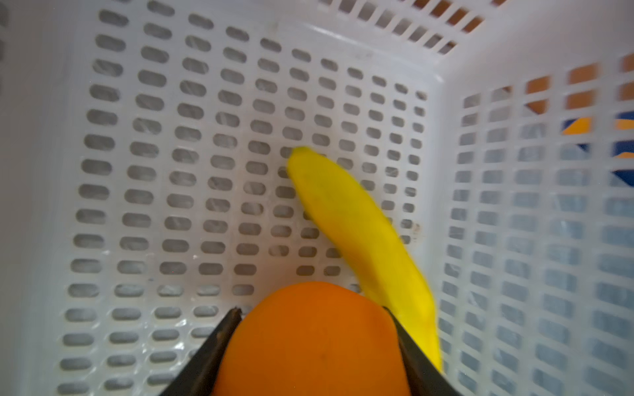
Q: Which one is more in the foreground, pixel x=114, y=146 or pixel x=482, y=114?
A: That would be pixel x=114, y=146.
Q: Which one is more in the foreground, pixel x=187, y=25 or pixel x=447, y=60?
A: That would be pixel x=187, y=25.
Q: For the log: distance between pixel x=447, y=60 and pixel x=114, y=146? Measure in cm.
A: Best guess: 17.2 cm.
Q: Depth reading at pixel x=238, y=268? Measure in cm.
A: About 11.0 cm.
Q: Estimate depth: pixel x=340, y=44. Measure in cm.
A: Approximately 11.9 cm.
Q: Distance of pixel x=238, y=268 relative to pixel x=482, y=114? Measure in cm.
A: Close to 14.6 cm.
Q: What's the distance to pixel x=535, y=154 from the camera position? Measure in cm.
A: 9.9 cm.
